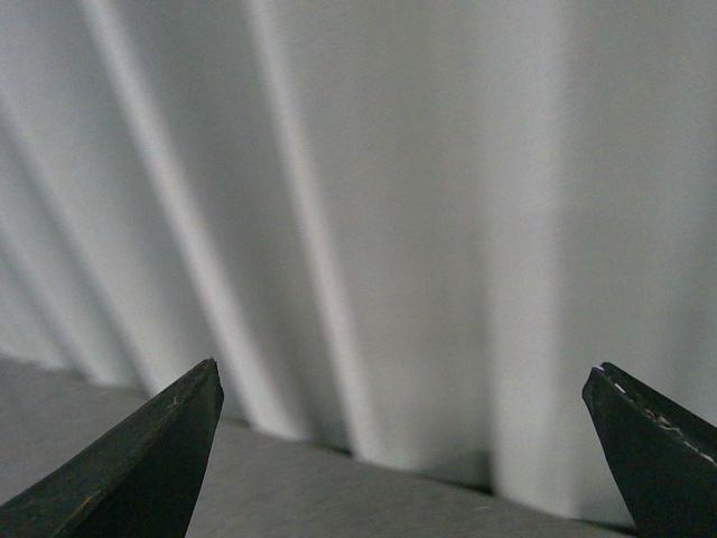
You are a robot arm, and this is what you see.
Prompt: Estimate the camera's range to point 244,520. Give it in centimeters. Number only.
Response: 44.2

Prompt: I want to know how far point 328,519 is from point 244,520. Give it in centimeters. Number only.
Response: 8.7

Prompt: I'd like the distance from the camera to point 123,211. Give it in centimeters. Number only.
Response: 37.6

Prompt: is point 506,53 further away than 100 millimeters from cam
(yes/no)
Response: Yes

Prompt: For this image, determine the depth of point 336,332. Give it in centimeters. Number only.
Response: 38.2

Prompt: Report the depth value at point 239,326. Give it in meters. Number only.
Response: 0.359

